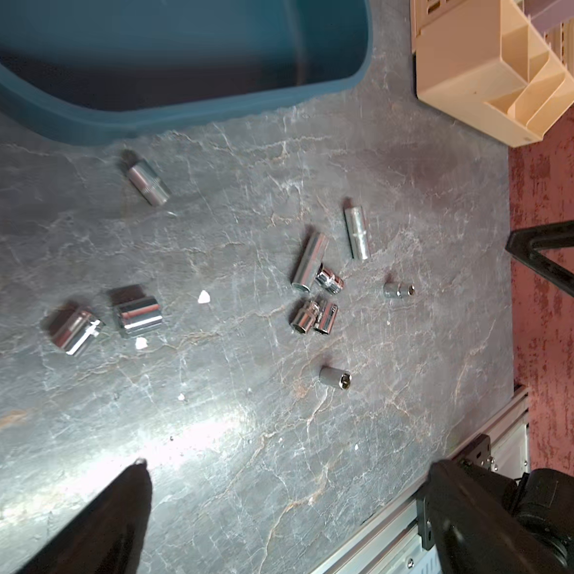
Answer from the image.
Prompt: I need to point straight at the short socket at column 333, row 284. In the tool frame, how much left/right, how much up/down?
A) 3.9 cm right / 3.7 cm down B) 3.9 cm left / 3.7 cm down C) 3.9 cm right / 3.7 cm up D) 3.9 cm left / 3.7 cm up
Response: A) 3.9 cm right / 3.7 cm down

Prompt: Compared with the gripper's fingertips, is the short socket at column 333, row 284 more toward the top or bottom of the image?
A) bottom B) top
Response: B) top

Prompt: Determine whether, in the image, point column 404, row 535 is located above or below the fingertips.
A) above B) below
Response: B) below

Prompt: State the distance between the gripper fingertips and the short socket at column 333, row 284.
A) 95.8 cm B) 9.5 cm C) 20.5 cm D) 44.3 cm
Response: C) 20.5 cm

